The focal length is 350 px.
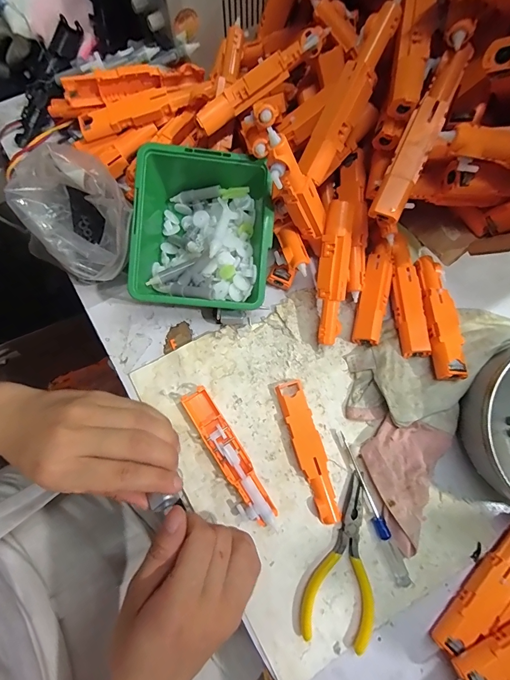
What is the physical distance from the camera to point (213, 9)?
0.303 m

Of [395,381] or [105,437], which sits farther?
[395,381]

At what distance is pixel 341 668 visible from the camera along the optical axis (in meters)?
0.270

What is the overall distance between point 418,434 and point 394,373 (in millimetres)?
57

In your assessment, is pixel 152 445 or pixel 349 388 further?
pixel 349 388

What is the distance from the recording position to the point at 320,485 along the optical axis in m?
0.290

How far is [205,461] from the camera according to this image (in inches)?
11.64

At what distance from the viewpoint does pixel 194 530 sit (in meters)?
0.218

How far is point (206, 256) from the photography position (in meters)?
0.290

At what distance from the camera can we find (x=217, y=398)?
12.04 inches

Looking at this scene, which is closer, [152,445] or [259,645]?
[152,445]

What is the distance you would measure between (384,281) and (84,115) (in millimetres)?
304

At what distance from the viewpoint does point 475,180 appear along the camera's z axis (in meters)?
0.253

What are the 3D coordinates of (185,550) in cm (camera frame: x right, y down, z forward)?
(-4.2, 12.8, 21.0)

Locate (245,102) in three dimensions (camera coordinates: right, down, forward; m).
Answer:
(-0.007, -0.190, 0.276)

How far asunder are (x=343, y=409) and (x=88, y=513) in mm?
273

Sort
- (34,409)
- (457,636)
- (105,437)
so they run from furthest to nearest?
(457,636), (34,409), (105,437)

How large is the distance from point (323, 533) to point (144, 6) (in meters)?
0.480

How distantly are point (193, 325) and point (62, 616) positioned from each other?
0.851 feet

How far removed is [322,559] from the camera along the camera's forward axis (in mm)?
283

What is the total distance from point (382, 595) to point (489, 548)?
99mm

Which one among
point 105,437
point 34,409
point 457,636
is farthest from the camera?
point 457,636

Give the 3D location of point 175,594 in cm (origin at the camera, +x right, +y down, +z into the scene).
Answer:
(-4.5, 14.5, 19.7)
